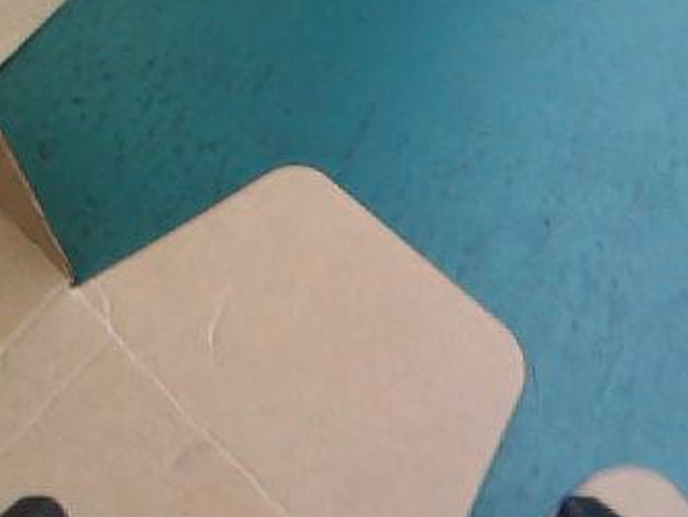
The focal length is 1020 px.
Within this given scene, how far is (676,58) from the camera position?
0.385 meters

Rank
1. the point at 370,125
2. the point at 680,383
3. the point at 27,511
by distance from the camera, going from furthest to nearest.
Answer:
the point at 370,125 > the point at 680,383 > the point at 27,511

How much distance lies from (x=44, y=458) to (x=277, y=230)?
4.81 inches

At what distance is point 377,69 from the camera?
15.97 inches

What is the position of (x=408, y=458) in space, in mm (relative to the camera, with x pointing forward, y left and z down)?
(351, -22, 69)

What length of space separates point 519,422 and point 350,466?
0.060 metres

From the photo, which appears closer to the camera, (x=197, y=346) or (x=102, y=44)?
(x=197, y=346)

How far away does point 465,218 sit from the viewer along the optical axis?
0.378m

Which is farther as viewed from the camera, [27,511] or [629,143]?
[629,143]

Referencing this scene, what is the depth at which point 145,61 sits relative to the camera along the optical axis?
0.426 m

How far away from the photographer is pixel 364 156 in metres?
0.394

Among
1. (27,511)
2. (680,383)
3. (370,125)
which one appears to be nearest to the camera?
(27,511)

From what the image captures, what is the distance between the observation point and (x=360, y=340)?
1.209 feet

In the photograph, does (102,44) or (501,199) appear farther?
(102,44)

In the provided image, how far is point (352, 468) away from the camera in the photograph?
1.157 feet

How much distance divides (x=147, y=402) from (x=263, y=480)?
0.054m

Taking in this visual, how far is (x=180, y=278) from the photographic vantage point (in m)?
0.389

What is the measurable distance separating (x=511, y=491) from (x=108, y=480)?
0.472ft

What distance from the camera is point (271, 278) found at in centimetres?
38.3

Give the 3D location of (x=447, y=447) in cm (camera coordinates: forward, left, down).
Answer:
(35.0, -3.5, 6.5)

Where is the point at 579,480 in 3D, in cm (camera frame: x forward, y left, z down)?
(34.0, -7.8, 7.4)

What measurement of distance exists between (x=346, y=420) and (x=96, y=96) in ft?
0.576

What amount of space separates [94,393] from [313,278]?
93mm
